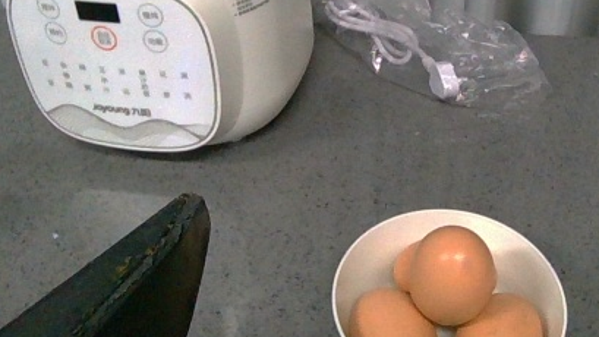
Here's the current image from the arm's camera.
To be in line with the egg near [451, 274], the fingertips should slide 2.2 cm right.
The gap from the gripper tips to the white bowl near [548, 309] is around 23.4 cm.
Aligning the fingers with the egg near [451, 274], as seen in the wrist camera, takes a vertical move of 14.6 cm down.
The remaining forward travel before the fingers are even with the egg near [451, 274] is 11.7 cm.
